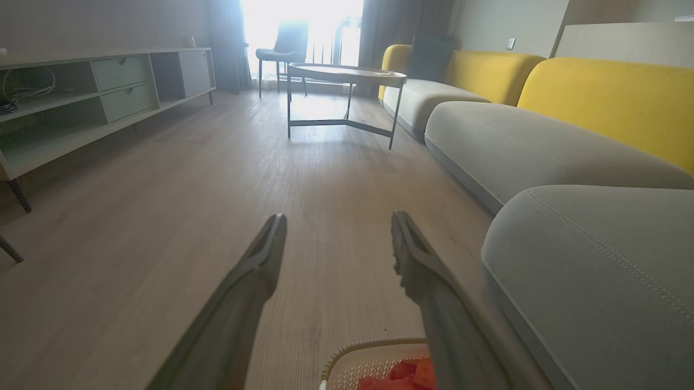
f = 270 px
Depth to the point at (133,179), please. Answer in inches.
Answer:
About 43.7 in.
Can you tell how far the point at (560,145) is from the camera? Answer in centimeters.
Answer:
Close to 83.7 cm.
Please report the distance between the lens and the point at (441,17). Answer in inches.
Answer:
Estimated at 121.8 in.
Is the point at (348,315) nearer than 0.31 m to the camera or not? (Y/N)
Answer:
N
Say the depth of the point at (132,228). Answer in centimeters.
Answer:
Its depth is about 83.5 cm.
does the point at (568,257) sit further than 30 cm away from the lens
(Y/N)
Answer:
Y
